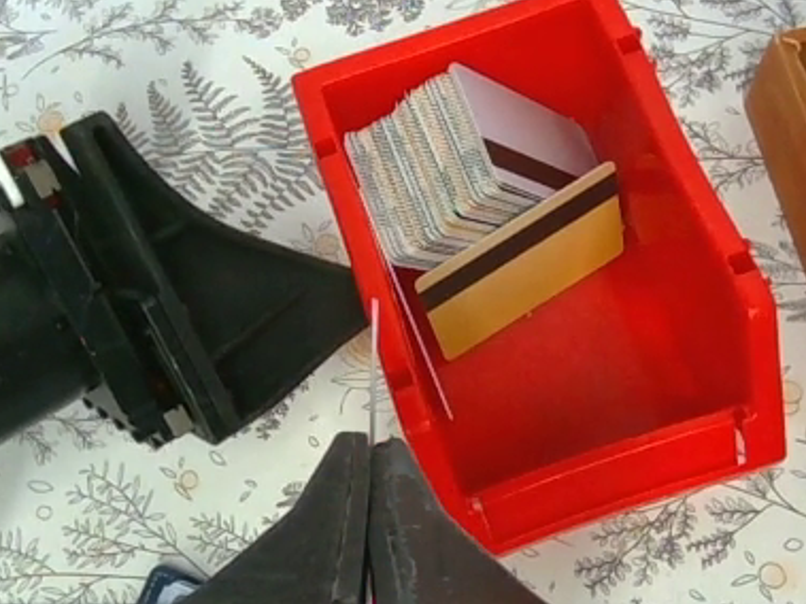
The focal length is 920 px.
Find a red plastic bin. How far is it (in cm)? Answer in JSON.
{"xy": [615, 400], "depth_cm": 35.7}
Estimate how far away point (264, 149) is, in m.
0.42
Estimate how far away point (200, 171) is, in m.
0.42
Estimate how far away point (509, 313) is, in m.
0.36
